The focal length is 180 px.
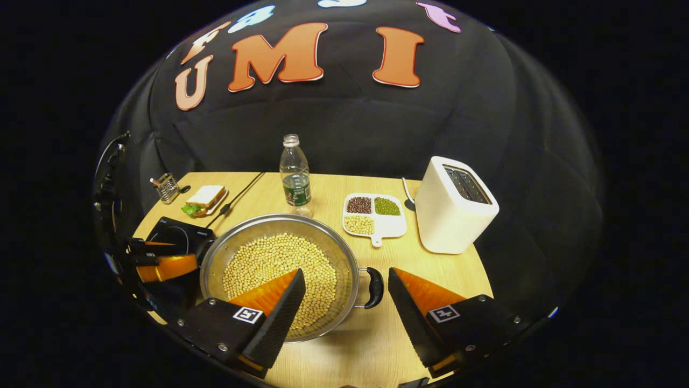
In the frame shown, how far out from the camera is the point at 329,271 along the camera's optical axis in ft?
0.937

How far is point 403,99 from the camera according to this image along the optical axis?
1.493 ft

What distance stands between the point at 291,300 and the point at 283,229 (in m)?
0.249

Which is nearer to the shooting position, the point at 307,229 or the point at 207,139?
the point at 307,229

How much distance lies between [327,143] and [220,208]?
1.411ft

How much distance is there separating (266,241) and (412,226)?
0.348 meters

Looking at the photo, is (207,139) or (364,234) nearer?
(364,234)

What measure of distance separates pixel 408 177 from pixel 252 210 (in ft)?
1.923

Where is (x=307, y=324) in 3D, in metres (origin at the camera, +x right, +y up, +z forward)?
(-0.058, -0.217, 0.189)

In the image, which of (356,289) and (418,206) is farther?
(418,206)

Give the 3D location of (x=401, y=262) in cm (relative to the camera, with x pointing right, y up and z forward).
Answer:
(11.9, -15.3, 32.7)

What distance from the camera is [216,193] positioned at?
1.356 ft

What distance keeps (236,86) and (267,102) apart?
16.7 cm

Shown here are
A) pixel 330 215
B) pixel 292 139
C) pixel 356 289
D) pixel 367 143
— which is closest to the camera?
pixel 356 289

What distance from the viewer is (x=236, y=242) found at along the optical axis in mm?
280

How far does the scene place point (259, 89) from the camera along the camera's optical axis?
1.388 ft

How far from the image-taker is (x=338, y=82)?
0.425 m

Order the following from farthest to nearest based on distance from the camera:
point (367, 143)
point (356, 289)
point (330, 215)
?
point (367, 143) → point (330, 215) → point (356, 289)

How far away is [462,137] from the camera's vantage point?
514 mm

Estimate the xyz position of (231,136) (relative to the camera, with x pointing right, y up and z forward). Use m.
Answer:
(-0.472, 0.290, 0.551)

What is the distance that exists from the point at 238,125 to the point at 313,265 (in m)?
0.630

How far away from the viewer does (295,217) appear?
12.90 inches

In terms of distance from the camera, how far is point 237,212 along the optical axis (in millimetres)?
407
